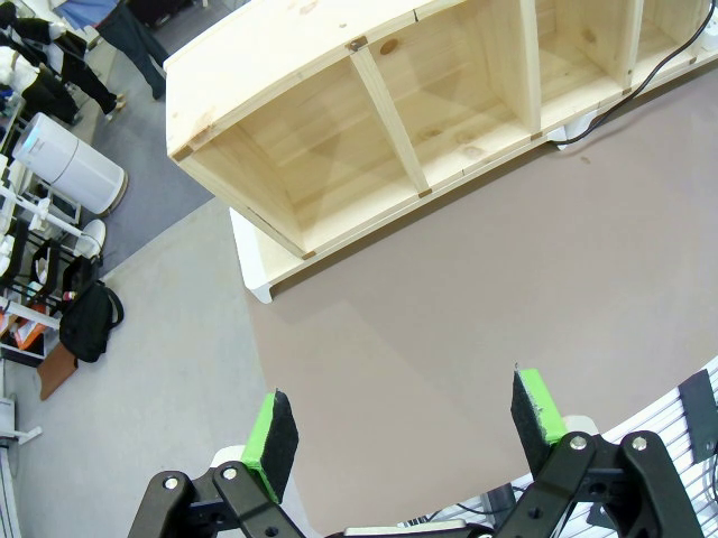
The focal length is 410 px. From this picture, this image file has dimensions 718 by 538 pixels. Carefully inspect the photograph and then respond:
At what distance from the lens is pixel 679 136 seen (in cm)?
49.3

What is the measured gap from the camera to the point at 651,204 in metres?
0.486

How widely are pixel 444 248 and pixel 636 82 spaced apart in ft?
1.377

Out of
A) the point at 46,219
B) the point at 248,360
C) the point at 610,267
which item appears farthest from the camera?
the point at 46,219

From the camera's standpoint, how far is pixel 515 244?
1.803 ft

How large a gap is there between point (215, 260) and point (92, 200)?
4.388 ft

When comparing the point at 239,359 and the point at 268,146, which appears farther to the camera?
the point at 239,359

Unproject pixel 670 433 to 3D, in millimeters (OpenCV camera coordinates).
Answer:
(502, 255, 481)

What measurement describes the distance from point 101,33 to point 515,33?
3229 millimetres

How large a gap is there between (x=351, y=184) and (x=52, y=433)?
2.775 metres

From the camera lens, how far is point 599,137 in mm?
550

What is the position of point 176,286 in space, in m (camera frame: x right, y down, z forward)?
(-0.941, 0.058, 1.960)

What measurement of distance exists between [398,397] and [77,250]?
107.03 inches

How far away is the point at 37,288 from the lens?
6.408 ft

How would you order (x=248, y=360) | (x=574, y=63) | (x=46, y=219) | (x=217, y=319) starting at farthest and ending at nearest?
(x=46, y=219), (x=217, y=319), (x=248, y=360), (x=574, y=63)

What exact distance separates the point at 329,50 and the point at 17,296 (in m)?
2.719

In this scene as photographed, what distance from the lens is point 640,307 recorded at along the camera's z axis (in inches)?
17.84

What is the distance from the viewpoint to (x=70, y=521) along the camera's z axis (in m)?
1.739

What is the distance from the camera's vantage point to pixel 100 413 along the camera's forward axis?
189.7cm

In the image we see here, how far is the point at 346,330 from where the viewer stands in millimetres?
601

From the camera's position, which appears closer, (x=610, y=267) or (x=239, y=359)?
(x=610, y=267)

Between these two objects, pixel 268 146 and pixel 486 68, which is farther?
pixel 268 146

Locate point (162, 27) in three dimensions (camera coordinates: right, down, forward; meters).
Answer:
(-2.020, -2.546, 3.282)
